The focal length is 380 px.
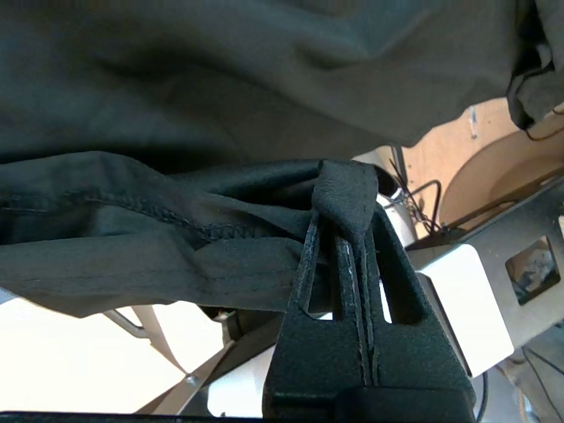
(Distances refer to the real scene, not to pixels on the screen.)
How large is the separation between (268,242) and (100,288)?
0.211 ft

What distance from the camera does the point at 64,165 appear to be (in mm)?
152

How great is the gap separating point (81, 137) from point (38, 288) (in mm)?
59

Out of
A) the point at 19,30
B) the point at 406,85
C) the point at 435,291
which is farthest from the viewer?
the point at 435,291

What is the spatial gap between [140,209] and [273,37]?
0.287 ft

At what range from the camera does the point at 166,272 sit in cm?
14.6

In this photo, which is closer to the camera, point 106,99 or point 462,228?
point 106,99

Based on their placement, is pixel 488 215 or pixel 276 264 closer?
pixel 276 264

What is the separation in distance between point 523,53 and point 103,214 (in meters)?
0.250

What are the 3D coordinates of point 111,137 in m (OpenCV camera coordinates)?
(-0.068, -0.030, 0.160)

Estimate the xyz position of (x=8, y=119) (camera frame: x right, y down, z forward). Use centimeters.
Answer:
(-9.8, -3.3, 14.5)

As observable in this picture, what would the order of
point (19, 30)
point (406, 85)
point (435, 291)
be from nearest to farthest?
1. point (19, 30)
2. point (406, 85)
3. point (435, 291)

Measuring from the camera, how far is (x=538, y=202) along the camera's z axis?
34.2 centimetres

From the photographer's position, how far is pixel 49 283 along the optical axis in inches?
5.64

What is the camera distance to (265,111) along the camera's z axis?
18.8 centimetres

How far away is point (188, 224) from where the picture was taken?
0.154 m

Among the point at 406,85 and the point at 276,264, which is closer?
the point at 276,264

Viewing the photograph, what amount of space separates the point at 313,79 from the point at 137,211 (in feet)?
0.313

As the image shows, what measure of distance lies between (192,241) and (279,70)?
8.0 centimetres

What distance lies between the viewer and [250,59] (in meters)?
0.156

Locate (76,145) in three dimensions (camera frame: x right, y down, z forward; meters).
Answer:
(-0.080, -0.026, 0.157)

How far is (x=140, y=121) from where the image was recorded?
0.164 m

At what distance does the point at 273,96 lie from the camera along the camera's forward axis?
0.602 feet
